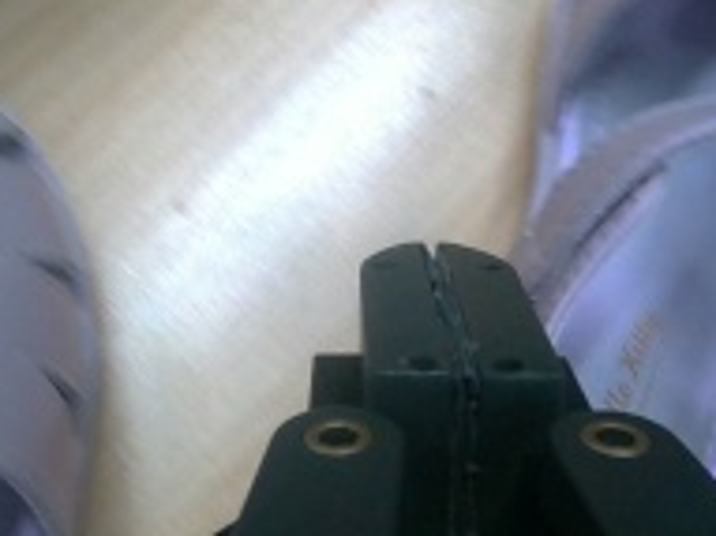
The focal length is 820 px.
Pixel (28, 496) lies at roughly one hundred four millimetres from the camera.
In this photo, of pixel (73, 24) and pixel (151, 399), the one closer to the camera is pixel (151, 399).
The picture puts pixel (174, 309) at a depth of one hundred forty-nine millimetres.
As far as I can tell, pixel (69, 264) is one hundred twenty-seven millimetres from the camera.
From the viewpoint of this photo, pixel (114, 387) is one hundred forty-three millimetres away.
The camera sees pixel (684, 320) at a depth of one hundred forty millimetres.
